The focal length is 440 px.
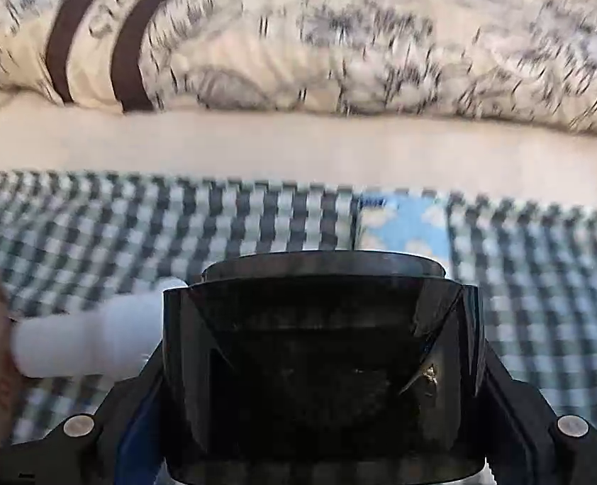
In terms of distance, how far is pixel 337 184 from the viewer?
0.300m

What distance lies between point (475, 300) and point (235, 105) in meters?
0.317

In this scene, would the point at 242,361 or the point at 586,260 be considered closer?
the point at 242,361

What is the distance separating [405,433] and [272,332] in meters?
0.034

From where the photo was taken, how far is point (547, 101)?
31.7 centimetres

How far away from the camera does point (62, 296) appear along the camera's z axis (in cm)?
23.0

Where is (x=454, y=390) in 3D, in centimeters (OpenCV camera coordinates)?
(3.2, 3.1, 8.2)

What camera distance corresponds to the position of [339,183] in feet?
0.989

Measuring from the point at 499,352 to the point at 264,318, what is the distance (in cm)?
17.2

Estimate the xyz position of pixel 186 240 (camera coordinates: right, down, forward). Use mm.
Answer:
(-68, -1, 261)

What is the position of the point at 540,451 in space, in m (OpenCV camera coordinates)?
(0.043, 0.038, 0.064)

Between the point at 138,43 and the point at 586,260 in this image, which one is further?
the point at 138,43

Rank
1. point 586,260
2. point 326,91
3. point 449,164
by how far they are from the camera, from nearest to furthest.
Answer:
1. point 586,260
2. point 449,164
3. point 326,91

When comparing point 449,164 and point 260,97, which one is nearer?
point 449,164

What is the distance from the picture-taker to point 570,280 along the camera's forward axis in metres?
0.234

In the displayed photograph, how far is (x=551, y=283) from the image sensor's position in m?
0.234

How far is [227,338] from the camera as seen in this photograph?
0.084m

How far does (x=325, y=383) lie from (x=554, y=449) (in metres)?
0.046

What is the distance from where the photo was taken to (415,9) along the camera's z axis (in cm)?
34.6

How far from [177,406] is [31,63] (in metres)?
0.436

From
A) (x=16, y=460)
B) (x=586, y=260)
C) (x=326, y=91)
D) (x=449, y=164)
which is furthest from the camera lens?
(x=326, y=91)

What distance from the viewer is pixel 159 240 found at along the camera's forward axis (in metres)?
0.262

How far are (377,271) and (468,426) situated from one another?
0.039m
